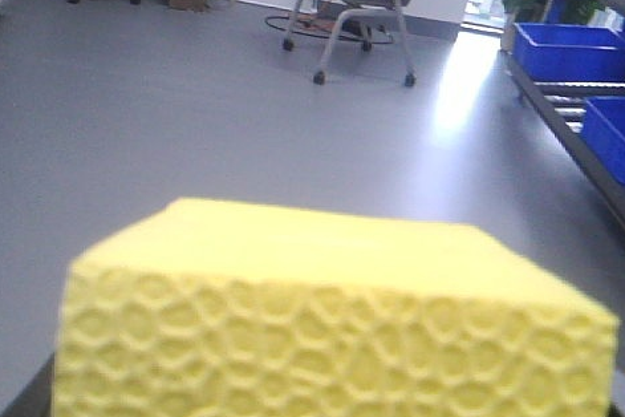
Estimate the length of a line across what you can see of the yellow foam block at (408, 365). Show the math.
True size ~ 5.9 cm
Endpoints: (55, 365), (613, 365)
Apparent size = 613 - 55 = 558 px
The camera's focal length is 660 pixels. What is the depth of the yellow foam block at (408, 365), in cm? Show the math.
Depth = focal length * true size / apparent size = 660 * 5.9 / 558 = 7.0 cm
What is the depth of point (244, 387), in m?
0.066
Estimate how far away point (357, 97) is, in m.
3.079
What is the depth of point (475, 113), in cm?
315.0
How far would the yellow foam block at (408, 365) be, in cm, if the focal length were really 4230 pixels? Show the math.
Depth = focal length * true size / apparent size = 4230 * 5.9 / 558 = 44.7 cm
